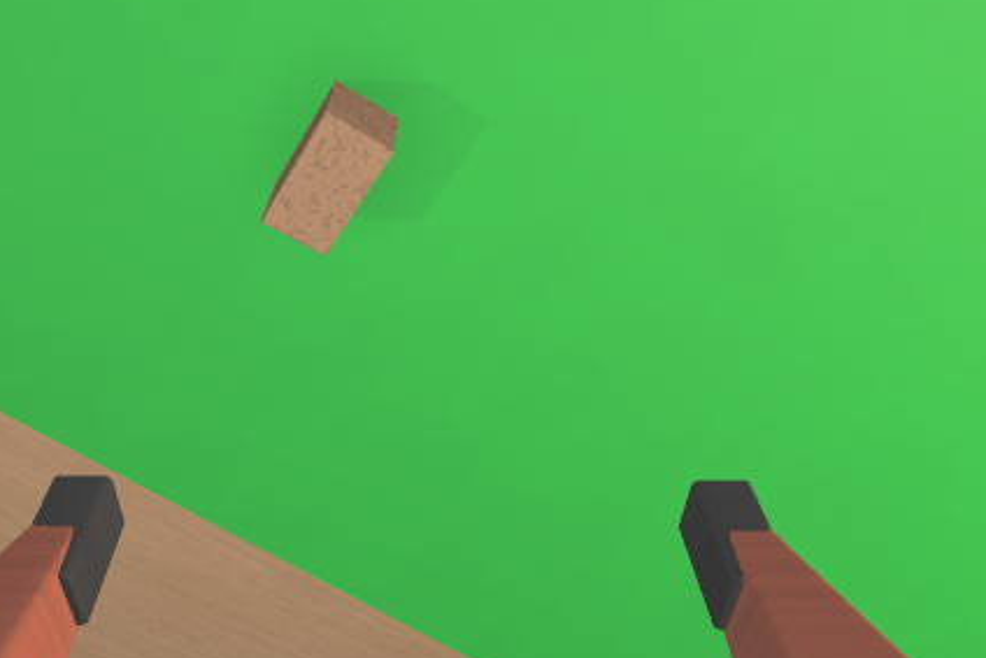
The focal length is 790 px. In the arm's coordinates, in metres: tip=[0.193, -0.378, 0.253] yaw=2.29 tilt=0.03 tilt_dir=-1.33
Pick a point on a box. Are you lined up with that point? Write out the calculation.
Box: at (331, 168)
Where the gripper would land: (424, 29)
Gap right in the image ~ -0.043 m
Gap up in the image ~ -0.053 m
Image right, in the arm's axes = (cos(yaw), sin(yaw)) = (cos(2.29), sin(2.29)) = (-0.659, 0.752)
Image up, in the arm's axes = (-sin(yaw), cos(yaw)) = (-0.752, -0.659)
Move = gap right * image right + gap up * image up = -0.043 * (-0.659, 0.752) + (-0.053) * (-0.752, -0.659) = (0.068, 0.003) m
Goal = tip + move = (0.193, -0.378) + (0.068, 0.003) = (0.261, -0.375) m
Distance to move = sqrt(0.068**2 + 0.003**2) = 0.068 m
Lined up (within 0.02 m)? 0.068 >= 0.02, so no
